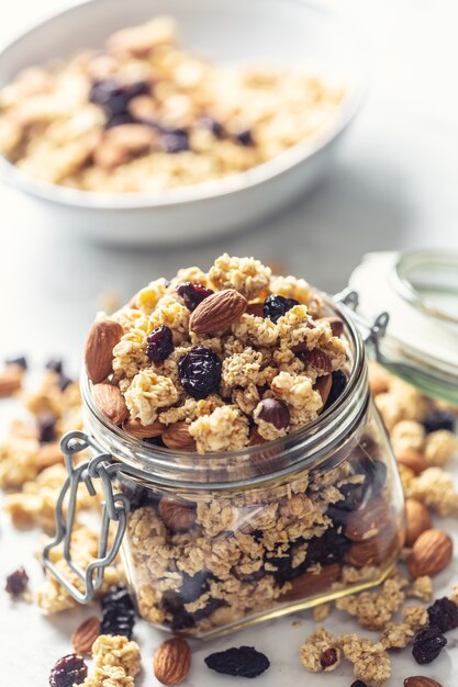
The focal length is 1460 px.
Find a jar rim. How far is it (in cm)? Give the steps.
Pixel: (227, 462)
Edges: (120, 469), (366, 401)
Span in the image = √((366 − 120)² + (469 − 401)²) = 255 px
Physical span ≈ 8.4 cm
Depth = focal length × physical span / span in the image = 1460 × 8.4 / 255 = 48.1 cm
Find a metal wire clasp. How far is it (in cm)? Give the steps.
Pixel: (67, 517)
Edges: (82, 603), (89, 438)
Span in the image = √((89 − 82)² + (603 − 438)²) = 165 px
Physical span ≈ 5.7 cm
Depth = focal length × physical span / span in the image = 1460 × 5.7 / 165 = 50.4 cm
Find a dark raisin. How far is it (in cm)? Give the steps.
Pixel: (238, 662)
Edges: (204, 660), (269, 663)
Span in the image = √((269 − 204)² + (663 − 660)²) = 65 px
Physical span ≈ 2.3 cm
Depth = focal length × physical span / span in the image = 1460 × 2.3 / 65 = 51.7 cm
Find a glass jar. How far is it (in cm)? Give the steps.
Pixel: (245, 513)
Edges: (44, 552), (400, 483)
Span in the image = √((400 − 44)² + (552 − 483)²) = 363 px
Physical span ≈ 12.3 cm
Depth = focal length × physical span / span in the image = 1460 × 12.3 / 363 = 49.5 cm
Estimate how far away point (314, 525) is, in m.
0.494
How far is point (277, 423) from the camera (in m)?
0.469
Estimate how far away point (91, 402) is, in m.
0.497
